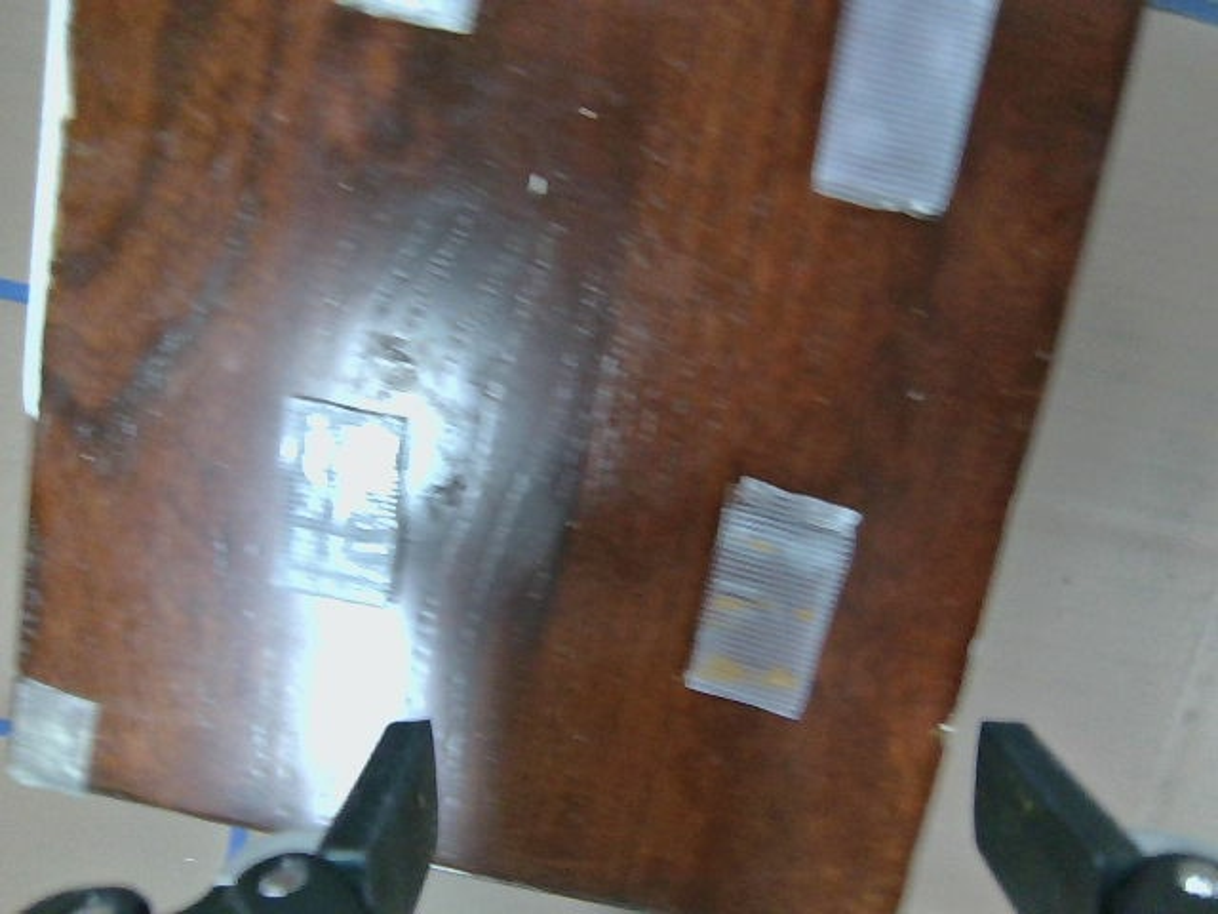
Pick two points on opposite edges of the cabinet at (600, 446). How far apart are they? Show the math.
Real size ≈ 25.6 cm
Opposite edges: (38, 429), (1023, 460)
Size in the image = √((1023 - 38)² + (460 - 429)²) = 985 px
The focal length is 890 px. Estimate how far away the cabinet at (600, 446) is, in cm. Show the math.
Distance from the camera = focal length × real size / size in the image = 890 × 25.6 / 985 = 23.1 cm
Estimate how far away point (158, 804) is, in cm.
25.1
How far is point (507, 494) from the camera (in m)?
0.23
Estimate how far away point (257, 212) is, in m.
0.22
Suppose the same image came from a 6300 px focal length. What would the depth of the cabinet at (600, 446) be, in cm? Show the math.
Distance from the camera = focal length × real size / size in the image = 6300 × 25.6 / 985 = 163.7 cm
